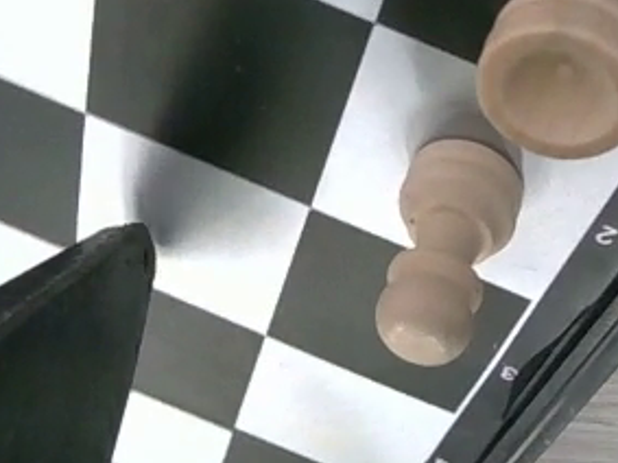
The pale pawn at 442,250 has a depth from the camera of 11.8 centimeters.
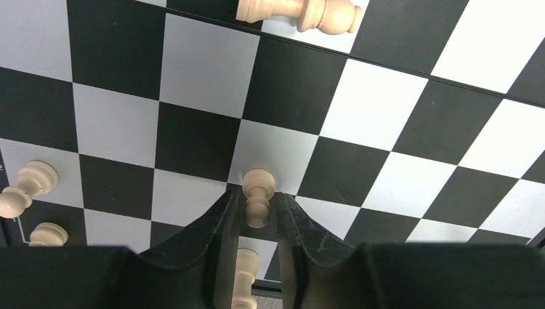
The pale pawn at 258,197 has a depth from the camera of 13.9 centimeters.
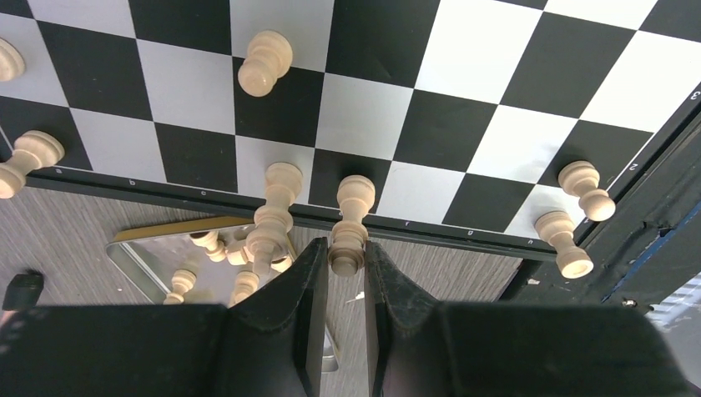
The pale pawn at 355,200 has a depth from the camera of 16.0 centimeters.
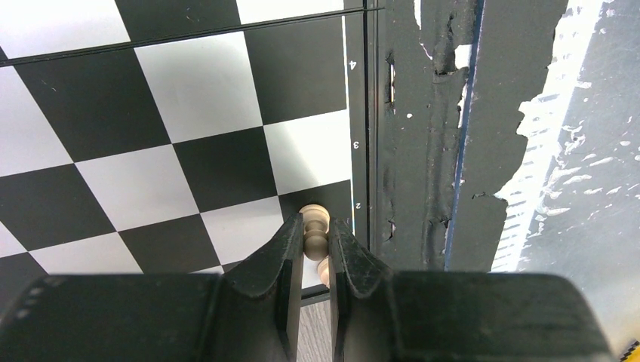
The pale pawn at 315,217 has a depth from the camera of 15.3 centimeters.
